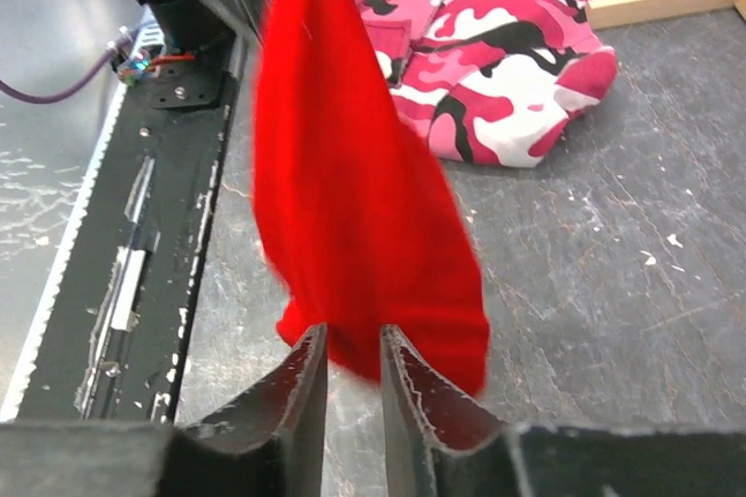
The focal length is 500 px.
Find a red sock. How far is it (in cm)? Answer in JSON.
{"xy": [367, 245], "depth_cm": 14.5}
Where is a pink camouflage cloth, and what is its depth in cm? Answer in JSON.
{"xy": [499, 66], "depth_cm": 40.8}
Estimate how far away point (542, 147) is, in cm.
36.9
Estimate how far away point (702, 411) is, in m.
0.297
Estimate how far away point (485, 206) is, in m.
0.385
